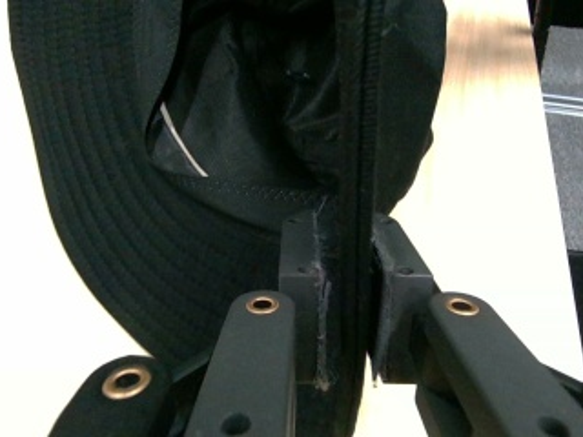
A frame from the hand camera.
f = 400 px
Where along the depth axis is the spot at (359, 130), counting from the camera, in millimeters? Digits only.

75

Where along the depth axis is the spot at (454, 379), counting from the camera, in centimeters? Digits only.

6.1

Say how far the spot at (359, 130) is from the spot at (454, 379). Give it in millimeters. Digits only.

46

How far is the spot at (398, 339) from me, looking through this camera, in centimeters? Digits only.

8.2

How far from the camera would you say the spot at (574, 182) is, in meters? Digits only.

1.081

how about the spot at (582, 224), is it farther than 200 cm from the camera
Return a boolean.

false

